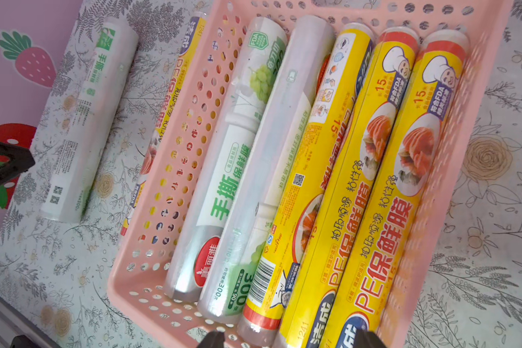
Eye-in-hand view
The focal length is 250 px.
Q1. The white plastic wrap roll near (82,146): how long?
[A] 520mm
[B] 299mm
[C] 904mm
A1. [B] 299mm

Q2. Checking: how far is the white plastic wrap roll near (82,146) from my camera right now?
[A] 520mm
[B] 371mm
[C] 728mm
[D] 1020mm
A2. [B] 371mm

